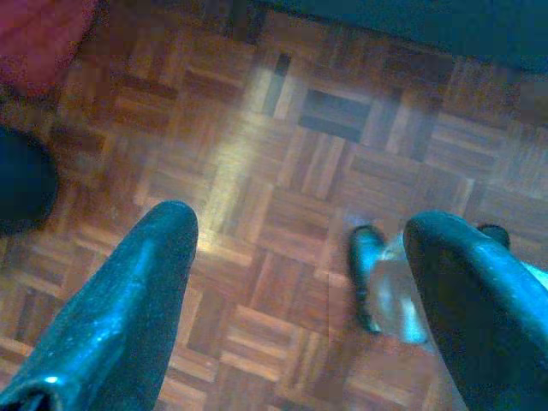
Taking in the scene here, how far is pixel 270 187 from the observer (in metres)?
0.66

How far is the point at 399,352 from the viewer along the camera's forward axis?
2.096ft

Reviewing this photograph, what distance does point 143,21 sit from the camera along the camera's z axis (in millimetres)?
668

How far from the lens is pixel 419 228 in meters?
0.09

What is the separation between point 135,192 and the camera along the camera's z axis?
0.69 metres

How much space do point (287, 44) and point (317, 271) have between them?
433 mm

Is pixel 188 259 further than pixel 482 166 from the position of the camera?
No

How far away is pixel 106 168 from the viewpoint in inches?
27.19

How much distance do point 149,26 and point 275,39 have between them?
0.25 m

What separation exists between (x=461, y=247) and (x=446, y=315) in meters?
0.02

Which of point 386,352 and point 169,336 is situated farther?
point 386,352

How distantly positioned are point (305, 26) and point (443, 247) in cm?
65.5

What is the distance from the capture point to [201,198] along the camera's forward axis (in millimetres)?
670

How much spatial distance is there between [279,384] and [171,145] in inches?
20.27

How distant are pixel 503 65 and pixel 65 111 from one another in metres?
0.85

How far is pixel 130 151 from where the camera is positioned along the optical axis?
0.68m

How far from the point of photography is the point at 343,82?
25.21 inches

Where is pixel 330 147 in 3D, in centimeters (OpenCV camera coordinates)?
(9.4, -10.2, 64.7)

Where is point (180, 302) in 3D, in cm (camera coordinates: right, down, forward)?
(-2.5, 2.5, 8.4)

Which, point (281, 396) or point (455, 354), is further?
point (281, 396)

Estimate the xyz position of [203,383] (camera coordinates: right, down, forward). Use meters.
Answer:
(-0.154, 0.363, 0.679)
